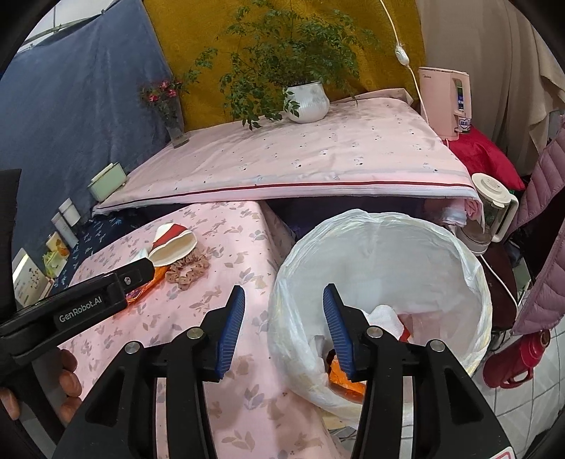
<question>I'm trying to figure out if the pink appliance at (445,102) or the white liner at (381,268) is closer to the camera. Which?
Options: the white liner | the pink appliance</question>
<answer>the white liner</answer>
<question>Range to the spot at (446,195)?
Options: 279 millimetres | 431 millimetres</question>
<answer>279 millimetres</answer>
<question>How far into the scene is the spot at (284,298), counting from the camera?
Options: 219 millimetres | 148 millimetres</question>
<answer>219 millimetres</answer>
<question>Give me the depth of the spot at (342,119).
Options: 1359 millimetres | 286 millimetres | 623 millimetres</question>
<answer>623 millimetres</answer>
